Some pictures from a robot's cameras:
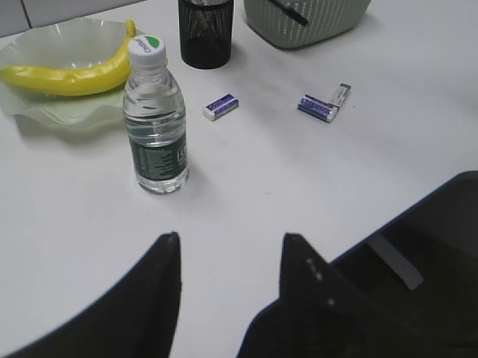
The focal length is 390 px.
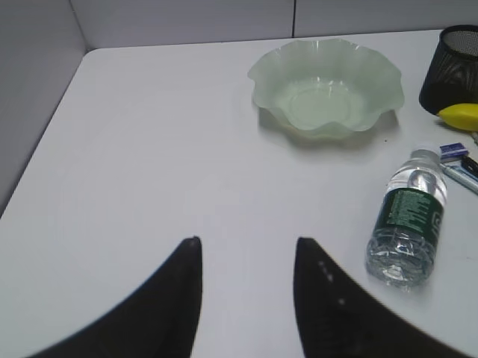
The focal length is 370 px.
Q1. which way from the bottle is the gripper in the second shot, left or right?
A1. Left

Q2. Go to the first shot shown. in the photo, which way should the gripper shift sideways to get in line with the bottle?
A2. Left

